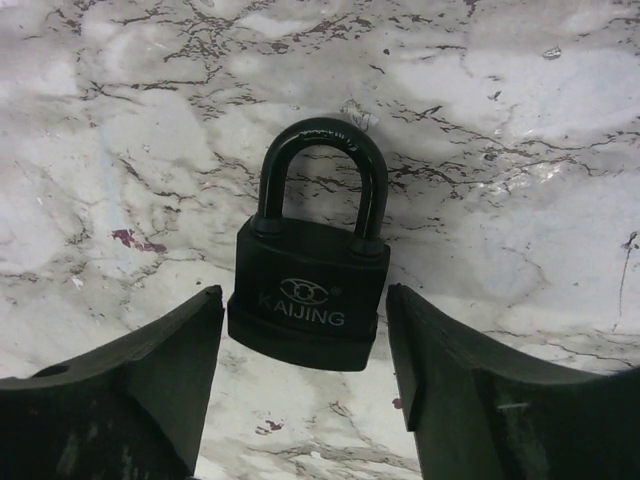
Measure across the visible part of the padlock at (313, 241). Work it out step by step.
Real size ≈ 5.1 cm
Endpoints: (241, 228), (389, 255)
Apparent size = √((389 - 241)² + (255 - 228)²) = 150 px
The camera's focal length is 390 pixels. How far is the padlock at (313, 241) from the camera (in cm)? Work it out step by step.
Distance from the camera = focal length · real size / apparent size = 390 · 5.1 / 150 = 13.3 cm
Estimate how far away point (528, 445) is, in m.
0.055
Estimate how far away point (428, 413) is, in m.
0.095
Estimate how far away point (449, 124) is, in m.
0.120
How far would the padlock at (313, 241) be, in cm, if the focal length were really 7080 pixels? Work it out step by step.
Distance from the camera = focal length · real size / apparent size = 7080 · 5.1 / 150 = 240.7 cm
